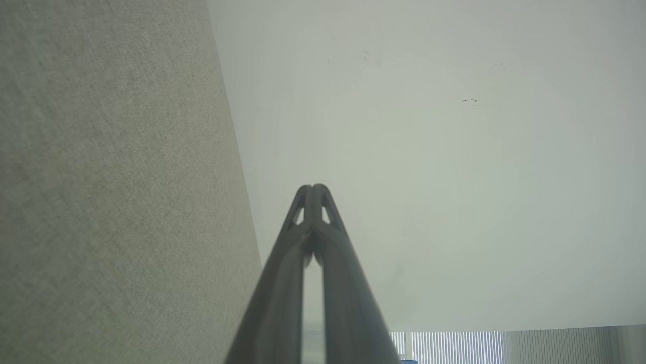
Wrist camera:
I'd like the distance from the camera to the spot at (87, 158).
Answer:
13.9 cm
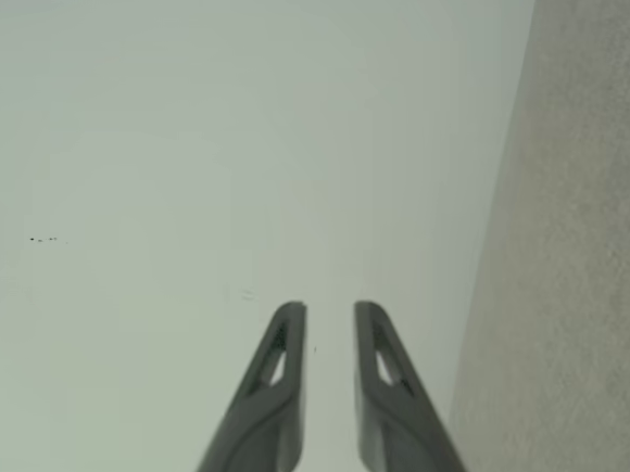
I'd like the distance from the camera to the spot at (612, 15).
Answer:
20.2 cm
